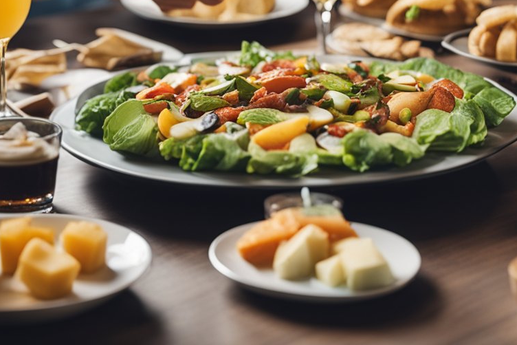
Do you know how wide the fruit piece at (47, 270) is (inches)?
Answer: 1.7
I'd like the distance from the camera to the fruit piece at (47, 270). In inches, please.
Answer: 37.0
Depth of the white plate at (269, 181) from the viewer (inches)?
Answer: 43.5
